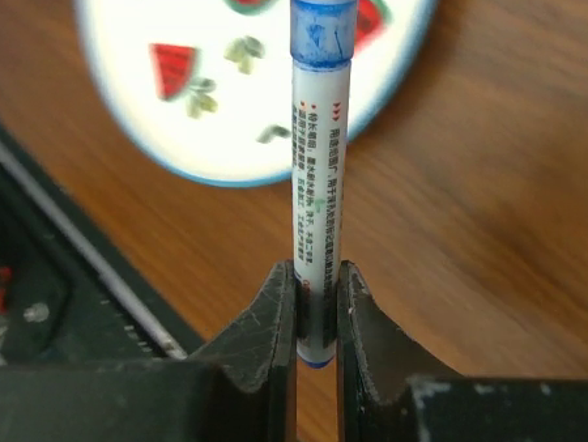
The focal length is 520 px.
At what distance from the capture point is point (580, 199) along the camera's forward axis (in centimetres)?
18.4

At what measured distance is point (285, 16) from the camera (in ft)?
0.77

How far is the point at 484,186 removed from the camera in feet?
0.67

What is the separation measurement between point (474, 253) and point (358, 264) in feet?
0.18

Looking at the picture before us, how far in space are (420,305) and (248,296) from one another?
97mm

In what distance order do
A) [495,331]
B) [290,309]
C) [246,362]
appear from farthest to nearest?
[495,331]
[290,309]
[246,362]

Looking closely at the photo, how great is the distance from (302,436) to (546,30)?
0.732 feet

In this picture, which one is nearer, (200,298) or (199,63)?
(199,63)

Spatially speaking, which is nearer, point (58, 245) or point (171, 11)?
point (171, 11)

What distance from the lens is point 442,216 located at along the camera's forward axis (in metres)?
0.21

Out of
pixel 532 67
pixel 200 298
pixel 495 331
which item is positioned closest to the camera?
pixel 532 67

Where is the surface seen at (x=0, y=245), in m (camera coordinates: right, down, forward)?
(-0.214, 0.018, 0.386)

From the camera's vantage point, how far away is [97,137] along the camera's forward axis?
332 mm

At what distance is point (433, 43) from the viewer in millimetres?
207

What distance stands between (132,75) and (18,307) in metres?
0.21

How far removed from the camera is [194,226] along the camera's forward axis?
295 mm

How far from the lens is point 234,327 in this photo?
3.86 inches

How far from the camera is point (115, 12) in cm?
28.7

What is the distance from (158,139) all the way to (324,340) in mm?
177

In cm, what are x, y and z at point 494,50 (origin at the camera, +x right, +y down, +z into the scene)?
(7.8, -6.6, 19.4)

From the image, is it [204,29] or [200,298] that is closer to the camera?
[204,29]

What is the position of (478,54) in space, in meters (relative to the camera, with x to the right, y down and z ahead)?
(0.073, -0.066, 0.197)

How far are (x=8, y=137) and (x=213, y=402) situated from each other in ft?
1.35
